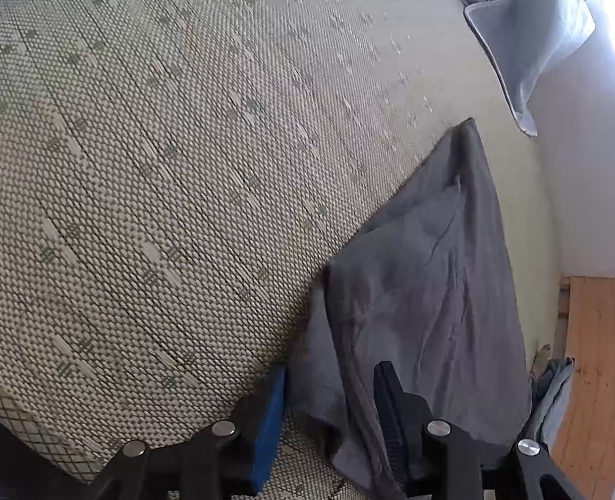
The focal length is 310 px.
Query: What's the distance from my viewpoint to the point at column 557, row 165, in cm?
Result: 89.8 cm.
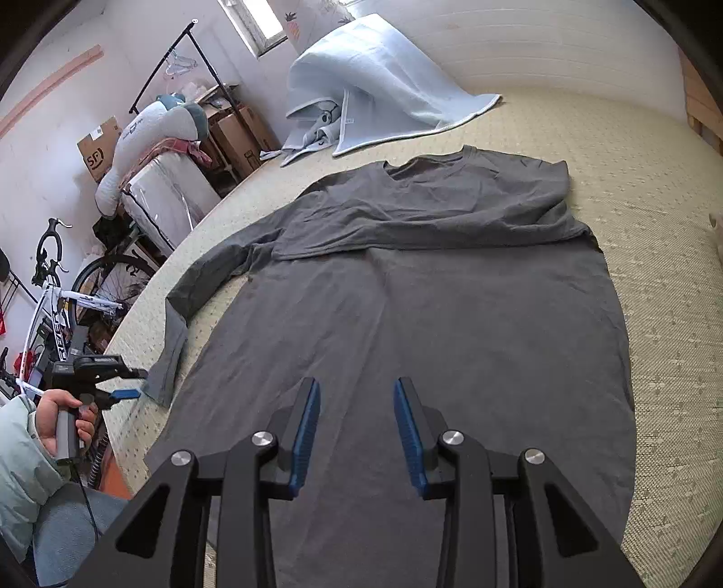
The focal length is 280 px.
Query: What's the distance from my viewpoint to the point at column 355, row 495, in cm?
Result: 16.9 cm.
